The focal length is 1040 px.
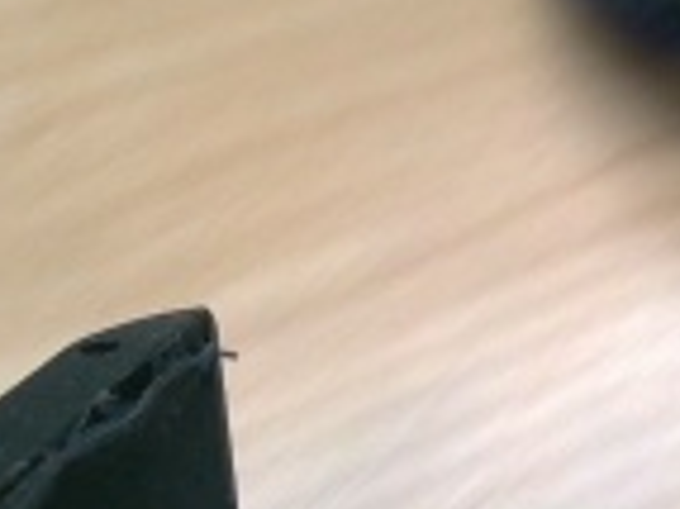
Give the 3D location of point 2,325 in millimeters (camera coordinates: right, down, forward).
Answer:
(-52, 12, 181)

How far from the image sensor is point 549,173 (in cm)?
19.0

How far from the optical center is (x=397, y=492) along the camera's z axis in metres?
0.15

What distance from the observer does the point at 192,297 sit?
181mm

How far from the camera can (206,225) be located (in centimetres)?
19.0

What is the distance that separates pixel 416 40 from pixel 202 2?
0.04 meters

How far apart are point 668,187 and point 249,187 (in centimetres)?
7.6

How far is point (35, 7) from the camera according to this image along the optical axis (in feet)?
0.76

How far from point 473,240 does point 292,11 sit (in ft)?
0.23

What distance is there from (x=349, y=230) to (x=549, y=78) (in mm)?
54

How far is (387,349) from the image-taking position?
17.1 centimetres

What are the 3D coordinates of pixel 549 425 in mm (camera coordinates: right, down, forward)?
(33, 27, 159)

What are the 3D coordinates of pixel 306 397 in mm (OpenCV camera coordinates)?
(-4, 22, 167)

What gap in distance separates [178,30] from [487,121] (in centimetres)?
6.6

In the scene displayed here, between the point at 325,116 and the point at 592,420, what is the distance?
0.08 metres

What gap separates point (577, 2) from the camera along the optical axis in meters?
0.22

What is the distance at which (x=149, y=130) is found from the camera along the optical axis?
0.675ft

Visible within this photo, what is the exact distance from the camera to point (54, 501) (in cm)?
7.3

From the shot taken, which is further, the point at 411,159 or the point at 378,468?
the point at 411,159

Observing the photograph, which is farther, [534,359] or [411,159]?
[411,159]
